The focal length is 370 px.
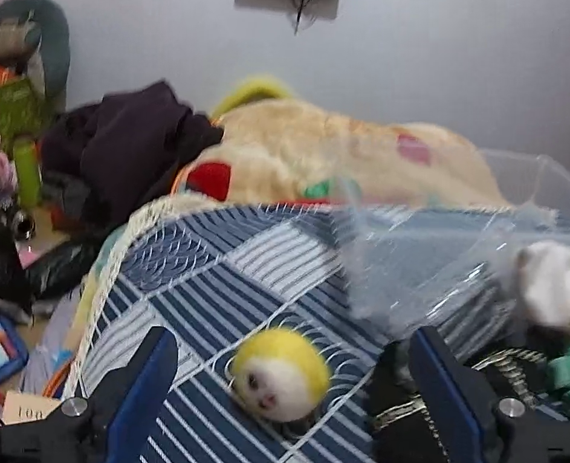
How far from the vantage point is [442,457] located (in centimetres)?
13.8

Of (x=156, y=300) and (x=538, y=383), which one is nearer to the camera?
(x=538, y=383)

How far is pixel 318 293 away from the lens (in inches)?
10.38

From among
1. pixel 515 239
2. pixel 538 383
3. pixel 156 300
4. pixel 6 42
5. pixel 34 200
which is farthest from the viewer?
pixel 6 42

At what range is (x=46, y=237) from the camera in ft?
2.278

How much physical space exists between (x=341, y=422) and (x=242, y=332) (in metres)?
0.086

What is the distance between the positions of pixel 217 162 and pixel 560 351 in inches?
23.82

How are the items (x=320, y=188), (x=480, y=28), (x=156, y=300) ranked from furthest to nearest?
(x=480, y=28), (x=320, y=188), (x=156, y=300)

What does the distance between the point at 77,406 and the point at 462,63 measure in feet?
5.935

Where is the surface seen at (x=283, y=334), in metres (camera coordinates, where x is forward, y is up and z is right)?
(0.180, -0.051, -0.001)

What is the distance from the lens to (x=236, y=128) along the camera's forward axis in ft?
2.589

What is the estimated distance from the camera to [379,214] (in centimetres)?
35.8

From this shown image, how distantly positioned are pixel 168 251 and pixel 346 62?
1410mm

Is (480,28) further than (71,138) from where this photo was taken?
Yes

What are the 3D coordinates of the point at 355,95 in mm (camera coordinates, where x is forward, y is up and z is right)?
(1529, 597, 304)

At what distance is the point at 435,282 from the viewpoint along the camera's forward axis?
18.2 centimetres

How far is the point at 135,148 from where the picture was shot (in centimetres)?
61.1

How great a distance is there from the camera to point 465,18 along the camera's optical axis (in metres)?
1.322

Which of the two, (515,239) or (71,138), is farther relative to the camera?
(71,138)

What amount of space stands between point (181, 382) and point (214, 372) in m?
0.021

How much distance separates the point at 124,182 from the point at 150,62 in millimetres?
1062

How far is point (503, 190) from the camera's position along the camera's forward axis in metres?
0.365

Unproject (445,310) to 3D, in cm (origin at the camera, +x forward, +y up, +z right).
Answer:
(17.3, -4.0, 8.1)
